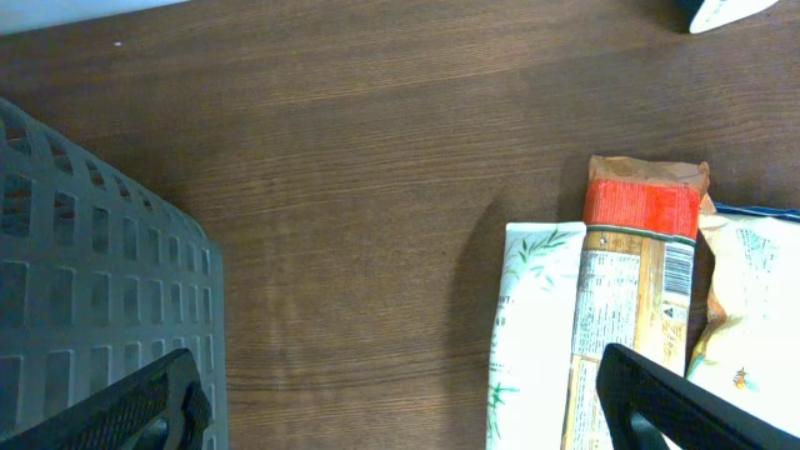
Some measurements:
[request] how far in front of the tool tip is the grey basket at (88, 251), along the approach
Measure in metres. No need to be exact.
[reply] around 0.10 meters
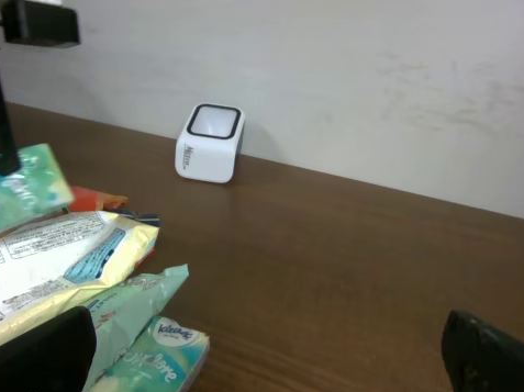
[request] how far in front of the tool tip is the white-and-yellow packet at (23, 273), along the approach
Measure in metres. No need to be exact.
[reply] around 0.16 meters
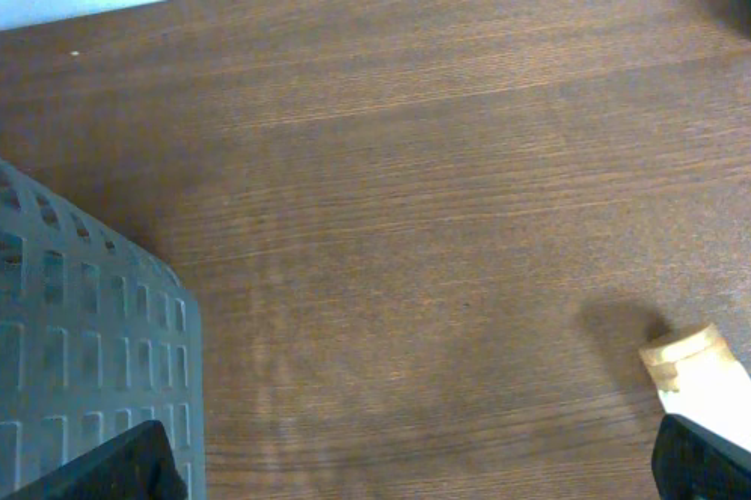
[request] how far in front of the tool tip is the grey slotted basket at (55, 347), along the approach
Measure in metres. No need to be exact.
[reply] around 0.10 meters
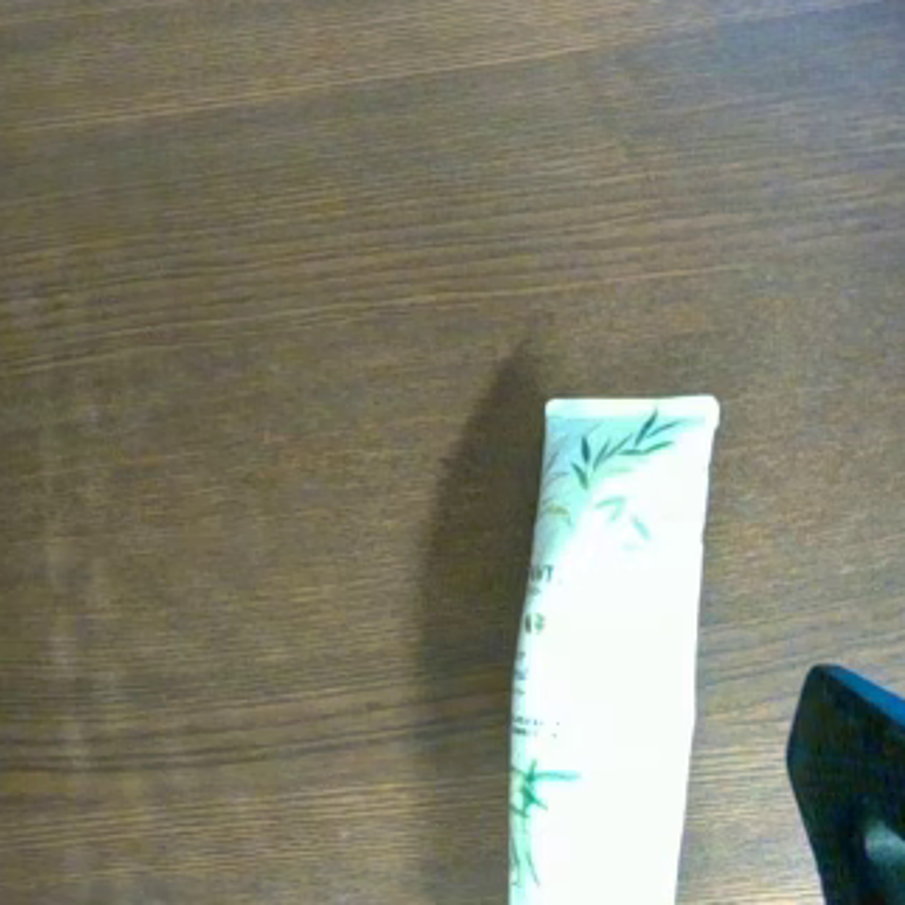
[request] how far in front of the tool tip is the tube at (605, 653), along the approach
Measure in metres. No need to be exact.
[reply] around 0.16 meters
